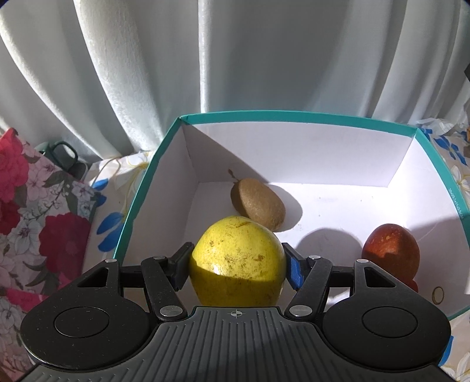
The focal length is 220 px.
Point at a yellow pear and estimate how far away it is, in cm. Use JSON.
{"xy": [236, 259], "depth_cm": 10.2}
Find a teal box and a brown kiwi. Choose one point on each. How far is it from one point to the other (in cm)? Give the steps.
Teal box: pixel (294, 115), depth ~ 21.1 cm
Brown kiwi: pixel (258, 203), depth ~ 23.3 cm
Offset in the image plane ~ 9.8 cm
Depth offset = 23.3 - 21.1 = 2.2 cm
Straight-line distance = sqrt(offset in the image plane**2 + depth offset**2) = sqrt(9.8**2 + 2.2**2) = 10.0 cm
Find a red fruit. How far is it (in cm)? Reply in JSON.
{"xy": [391, 254], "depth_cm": 15.7}
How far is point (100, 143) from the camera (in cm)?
33.2
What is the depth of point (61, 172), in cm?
24.8
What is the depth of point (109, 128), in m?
0.326
